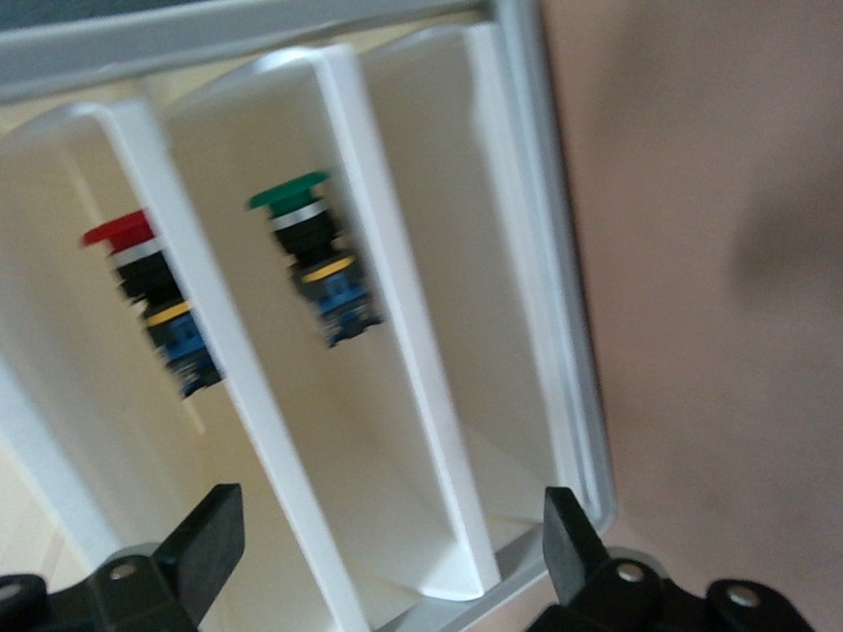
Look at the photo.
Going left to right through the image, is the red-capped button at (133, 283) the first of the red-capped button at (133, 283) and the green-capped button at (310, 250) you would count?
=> yes
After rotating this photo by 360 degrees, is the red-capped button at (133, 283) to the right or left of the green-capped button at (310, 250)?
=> left
